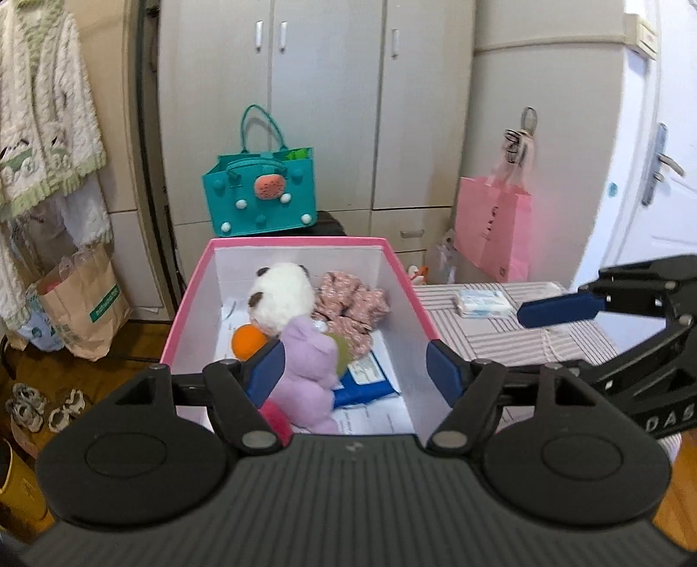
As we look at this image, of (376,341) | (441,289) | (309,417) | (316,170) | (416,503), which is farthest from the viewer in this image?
(316,170)

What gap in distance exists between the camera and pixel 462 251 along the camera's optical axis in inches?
41.45

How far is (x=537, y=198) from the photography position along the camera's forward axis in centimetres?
78.5

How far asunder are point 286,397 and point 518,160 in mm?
863

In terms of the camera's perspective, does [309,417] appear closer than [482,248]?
Yes

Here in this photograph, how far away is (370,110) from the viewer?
970mm

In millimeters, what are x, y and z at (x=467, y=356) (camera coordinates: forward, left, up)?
(373, -143, -107)

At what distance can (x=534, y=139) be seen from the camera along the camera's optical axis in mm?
764

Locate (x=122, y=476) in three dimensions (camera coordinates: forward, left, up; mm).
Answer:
(38, 41, -37)

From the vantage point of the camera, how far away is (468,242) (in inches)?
40.08

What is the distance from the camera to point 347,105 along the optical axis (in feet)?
3.095

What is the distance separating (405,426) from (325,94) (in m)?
0.943

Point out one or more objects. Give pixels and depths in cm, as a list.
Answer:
- pink box (296, 241): 36.3 cm
- orange ball (247, 343): 31.4 cm
- blue packet (370, 384): 30.9 cm
- teal felt bag (262, 192): 79.8 cm
- tissue pack (484, 303): 43.3 cm
- floral pink cloth (353, 305): 35.7 cm

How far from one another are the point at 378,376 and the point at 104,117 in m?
1.189

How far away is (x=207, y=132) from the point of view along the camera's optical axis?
0.865 metres

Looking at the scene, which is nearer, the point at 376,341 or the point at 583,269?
the point at 376,341

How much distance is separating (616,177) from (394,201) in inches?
30.64

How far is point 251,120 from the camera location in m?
0.885
